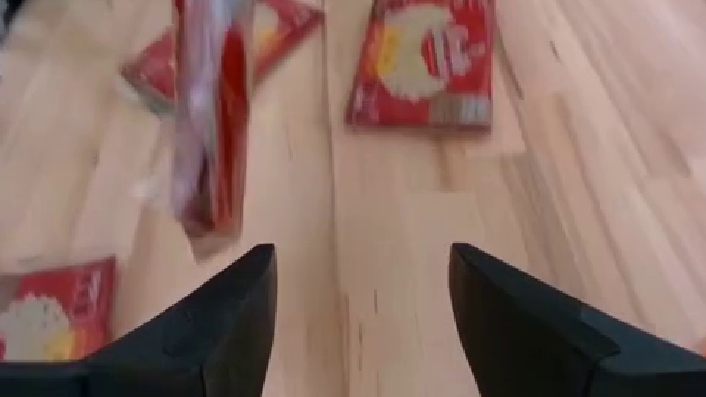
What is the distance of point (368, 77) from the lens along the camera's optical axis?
1.196ft

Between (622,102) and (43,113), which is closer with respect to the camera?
(622,102)

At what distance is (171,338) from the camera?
0.205 ft

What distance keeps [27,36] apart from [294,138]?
0.332m

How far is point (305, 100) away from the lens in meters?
0.376

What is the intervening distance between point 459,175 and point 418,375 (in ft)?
0.440

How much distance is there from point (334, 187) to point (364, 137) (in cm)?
4.9

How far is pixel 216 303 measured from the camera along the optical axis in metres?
0.074

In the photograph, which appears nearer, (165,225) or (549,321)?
(549,321)

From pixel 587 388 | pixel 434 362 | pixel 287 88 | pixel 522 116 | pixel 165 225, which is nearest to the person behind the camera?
pixel 587 388

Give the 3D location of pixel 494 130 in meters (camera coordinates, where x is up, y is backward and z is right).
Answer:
(0.049, -0.346, 0.101)

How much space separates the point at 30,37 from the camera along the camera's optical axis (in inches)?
18.02

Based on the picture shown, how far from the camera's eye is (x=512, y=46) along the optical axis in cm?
39.3

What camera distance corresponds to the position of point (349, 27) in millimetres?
424

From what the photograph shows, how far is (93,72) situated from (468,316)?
0.436m

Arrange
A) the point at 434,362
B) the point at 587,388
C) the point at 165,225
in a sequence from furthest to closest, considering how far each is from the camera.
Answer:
the point at 165,225 > the point at 434,362 > the point at 587,388

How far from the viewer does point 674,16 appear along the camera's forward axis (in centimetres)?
39.8

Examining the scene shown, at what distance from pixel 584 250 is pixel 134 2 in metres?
0.475

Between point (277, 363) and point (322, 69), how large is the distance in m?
0.239

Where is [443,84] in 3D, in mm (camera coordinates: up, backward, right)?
(85, -354, 66)

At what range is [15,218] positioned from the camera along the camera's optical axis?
33.1 cm

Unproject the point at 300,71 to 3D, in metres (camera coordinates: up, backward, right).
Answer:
(0.108, -0.396, -0.045)

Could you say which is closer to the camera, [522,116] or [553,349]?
[553,349]
